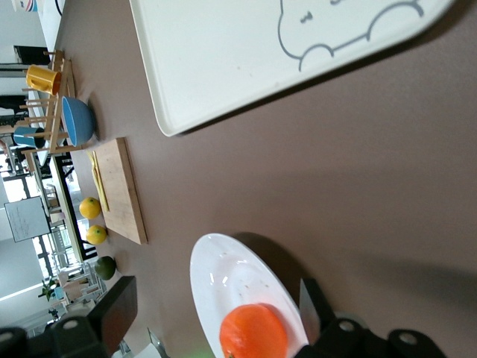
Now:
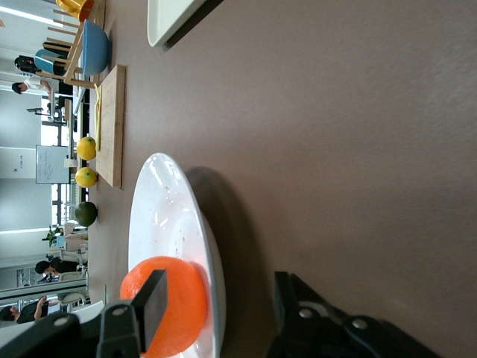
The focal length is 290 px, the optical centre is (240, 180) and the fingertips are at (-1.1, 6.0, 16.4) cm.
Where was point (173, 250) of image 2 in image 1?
[236, 295]
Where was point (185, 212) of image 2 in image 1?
[244, 268]
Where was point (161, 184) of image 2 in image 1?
[216, 253]
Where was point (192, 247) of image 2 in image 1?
[259, 291]
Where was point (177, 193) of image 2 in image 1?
[232, 256]
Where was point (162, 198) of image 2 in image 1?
[217, 262]
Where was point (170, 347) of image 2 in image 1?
out of view
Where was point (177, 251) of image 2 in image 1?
[241, 296]
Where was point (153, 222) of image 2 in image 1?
[212, 280]
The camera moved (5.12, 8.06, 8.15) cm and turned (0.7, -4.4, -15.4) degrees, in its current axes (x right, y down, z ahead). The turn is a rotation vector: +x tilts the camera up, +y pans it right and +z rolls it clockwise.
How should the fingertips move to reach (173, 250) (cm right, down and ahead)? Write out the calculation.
Match in image 1: (236, 295)
Lens distortion: small
Corrected for the turn = (236, 295) rotated by (-0.7, 4.4, 15.4) degrees = (227, 297)
Parallax in x = 227 - 173 = 54 px
Pixels from centre = 227 - 240 = -13 px
Depth = (focal length × move right - pixels from centre × move ahead) / parallax = (290 × 5.12 - (-13) × 8.15) / 54 = (1484.8 - (-105.95)) / 54 = 1590.75 / 54 = 29.5 cm
Right of the camera = (x - centre x) × depth / focal length = (173 - 240) × 29.5 / 290 = -6.8 cm
Down from the camera = (y - centre y) × depth / focal length = (250 - 180) × 29.5 / 290 = 7.1 cm
Offset = (right, down, depth) - fingertips = (-6.8, 7.1, 29.5) - (-1.1, 6.0, 16.4) = (-5.7, 1.1, 13.1) cm
If I closed now, would that point be between the fingertips? no
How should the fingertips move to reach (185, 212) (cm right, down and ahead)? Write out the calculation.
Match in image 1: (244, 268)
Lens distortion: small
Corrected for the turn = (244, 268) rotated by (-0.7, 4.4, 15.4) degrees = (242, 273)
Parallax in y = 273 - 212 = 61 px
Pixels from centre = 273 - 180 = 93 px
Depth = (focal length × move down - pixels from centre × move ahead) / parallax = (290 × 8.06 - 93 × 8.15) / 61 = (2337.4 - 757.95) / 61 = 1579.45 / 61 = 25.9 cm
Right of the camera = (x - centre x) × depth / focal length = (185 - 240) × 25.9 / 290 = -4.9 cm
Down from the camera = (y - centre y) × depth / focal length = (212 - 180) × 25.9 / 290 = 2.9 cm
Offset = (right, down, depth) - fingertips = (-4.9, 2.9, 25.9) - (-1.1, 6.0, 16.4) = (-3.8, -3.1, 9.5) cm
If I closed now, would that point be between the fingertips? no
